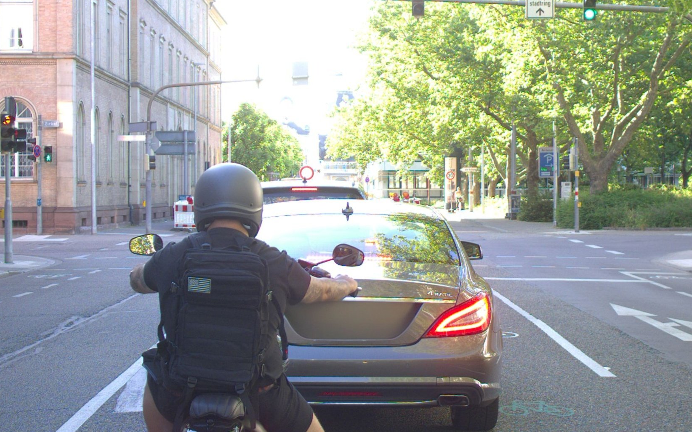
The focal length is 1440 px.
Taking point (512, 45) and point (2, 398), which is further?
point (512, 45)

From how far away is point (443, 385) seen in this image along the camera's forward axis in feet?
26.1

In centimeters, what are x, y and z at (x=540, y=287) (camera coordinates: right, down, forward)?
(309, 112, 2286)

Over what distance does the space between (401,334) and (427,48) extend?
2697 inches

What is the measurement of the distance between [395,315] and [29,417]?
10.2 feet

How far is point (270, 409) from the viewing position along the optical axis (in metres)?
5.11

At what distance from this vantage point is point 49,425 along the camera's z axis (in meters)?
9.47

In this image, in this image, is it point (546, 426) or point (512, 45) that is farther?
point (512, 45)

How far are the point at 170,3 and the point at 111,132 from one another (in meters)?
14.4

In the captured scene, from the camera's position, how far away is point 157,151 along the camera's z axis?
63526 mm

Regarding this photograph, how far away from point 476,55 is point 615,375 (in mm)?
57829

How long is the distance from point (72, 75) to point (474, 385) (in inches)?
1646

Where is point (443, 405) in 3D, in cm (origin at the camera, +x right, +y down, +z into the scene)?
(54, 104, 795)

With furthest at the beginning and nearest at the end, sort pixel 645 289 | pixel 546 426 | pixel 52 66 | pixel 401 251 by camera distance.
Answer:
pixel 52 66 > pixel 645 289 > pixel 546 426 > pixel 401 251

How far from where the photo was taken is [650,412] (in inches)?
392

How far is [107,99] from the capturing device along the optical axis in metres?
48.8

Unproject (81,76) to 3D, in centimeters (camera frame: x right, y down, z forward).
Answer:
(-883, -464, 4829)

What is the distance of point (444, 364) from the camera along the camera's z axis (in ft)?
26.3

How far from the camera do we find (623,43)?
50001 millimetres

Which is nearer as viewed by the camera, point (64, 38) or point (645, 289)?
point (645, 289)

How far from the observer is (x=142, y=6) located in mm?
60530

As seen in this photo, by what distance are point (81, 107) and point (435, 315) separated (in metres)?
41.6

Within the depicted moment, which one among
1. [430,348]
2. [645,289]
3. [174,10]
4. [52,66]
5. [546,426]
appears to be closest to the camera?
[430,348]
